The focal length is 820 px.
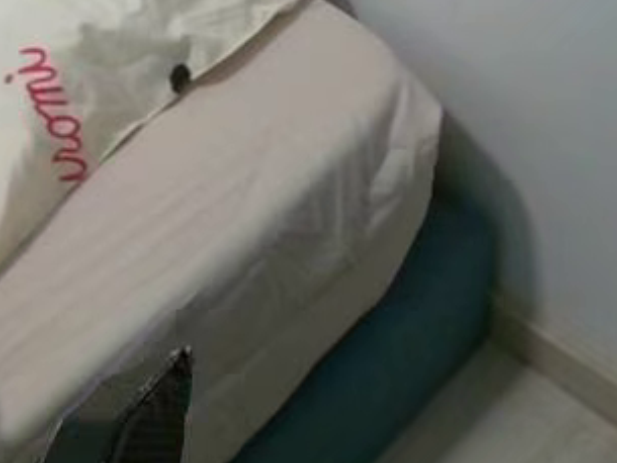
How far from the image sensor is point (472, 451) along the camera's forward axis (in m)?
0.828

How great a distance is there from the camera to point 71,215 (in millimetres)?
556

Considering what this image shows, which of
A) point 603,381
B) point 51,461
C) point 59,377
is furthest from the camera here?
point 603,381

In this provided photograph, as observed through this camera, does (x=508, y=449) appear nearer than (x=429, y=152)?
No

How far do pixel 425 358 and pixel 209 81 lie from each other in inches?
13.29

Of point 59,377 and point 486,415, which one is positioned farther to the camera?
point 486,415

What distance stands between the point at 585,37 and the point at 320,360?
12.62 inches

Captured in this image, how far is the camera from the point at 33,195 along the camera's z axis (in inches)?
21.68

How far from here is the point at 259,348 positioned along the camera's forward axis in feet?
1.913

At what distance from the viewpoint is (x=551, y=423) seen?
0.831m

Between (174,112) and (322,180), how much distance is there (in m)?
0.121

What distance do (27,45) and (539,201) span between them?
412 millimetres

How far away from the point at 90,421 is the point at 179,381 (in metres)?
0.021

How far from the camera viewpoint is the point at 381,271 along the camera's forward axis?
2.162 ft

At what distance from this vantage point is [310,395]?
68.3 centimetres

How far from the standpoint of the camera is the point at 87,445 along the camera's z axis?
8.1 centimetres

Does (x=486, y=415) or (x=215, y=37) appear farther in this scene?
(x=486, y=415)

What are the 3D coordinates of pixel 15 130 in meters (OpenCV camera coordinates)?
(-0.187, -0.064, 0.555)

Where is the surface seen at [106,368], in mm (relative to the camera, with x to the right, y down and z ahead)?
(-118, 82, 495)

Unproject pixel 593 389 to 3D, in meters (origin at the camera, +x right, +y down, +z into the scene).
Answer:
(0.286, 0.159, 0.812)

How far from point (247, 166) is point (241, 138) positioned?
0.026 meters

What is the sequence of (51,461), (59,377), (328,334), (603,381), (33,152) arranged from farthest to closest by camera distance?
(603,381) → (328,334) → (33,152) → (59,377) → (51,461)

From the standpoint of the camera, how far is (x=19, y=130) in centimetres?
55.5
